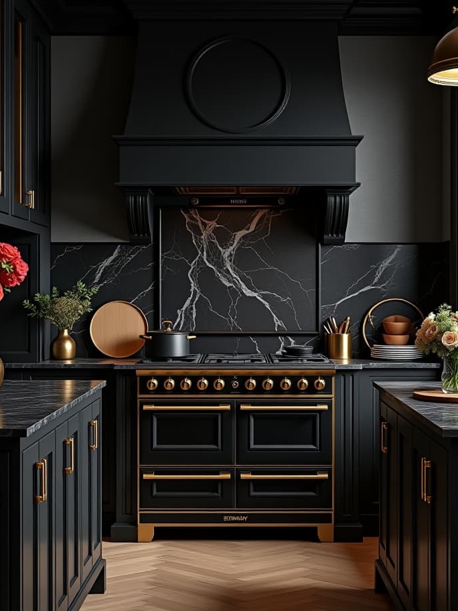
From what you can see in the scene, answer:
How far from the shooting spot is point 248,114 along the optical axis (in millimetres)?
4083

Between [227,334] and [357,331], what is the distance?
82 centimetres

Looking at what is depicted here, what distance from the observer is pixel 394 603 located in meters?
2.83

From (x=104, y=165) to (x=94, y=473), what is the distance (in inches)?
83.9

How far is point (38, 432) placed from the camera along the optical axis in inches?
86.8

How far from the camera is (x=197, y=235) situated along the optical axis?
4.50 meters

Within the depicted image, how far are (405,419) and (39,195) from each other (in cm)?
256

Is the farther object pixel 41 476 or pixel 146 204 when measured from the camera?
pixel 146 204

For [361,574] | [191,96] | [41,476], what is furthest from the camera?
[191,96]

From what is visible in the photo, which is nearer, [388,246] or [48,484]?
[48,484]

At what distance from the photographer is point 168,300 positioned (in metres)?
4.51

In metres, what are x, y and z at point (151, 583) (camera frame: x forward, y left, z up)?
(3.29, 0.36, -1.28)

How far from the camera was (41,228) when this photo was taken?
13.8 feet

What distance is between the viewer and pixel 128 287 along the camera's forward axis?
4.52m

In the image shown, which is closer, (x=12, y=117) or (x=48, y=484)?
(x=48, y=484)

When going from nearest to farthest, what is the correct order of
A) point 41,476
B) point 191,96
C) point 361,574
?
point 41,476
point 361,574
point 191,96

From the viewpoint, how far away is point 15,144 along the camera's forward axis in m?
3.64

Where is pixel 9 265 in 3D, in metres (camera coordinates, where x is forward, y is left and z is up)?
(2.62, 0.80, 0.15)

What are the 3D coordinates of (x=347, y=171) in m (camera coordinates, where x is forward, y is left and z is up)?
(4.00, -0.66, 0.75)

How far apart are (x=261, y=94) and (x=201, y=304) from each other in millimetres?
1321

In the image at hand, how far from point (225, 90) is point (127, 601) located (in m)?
2.74

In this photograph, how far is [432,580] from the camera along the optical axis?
7.31ft

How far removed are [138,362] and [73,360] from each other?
1.47 feet
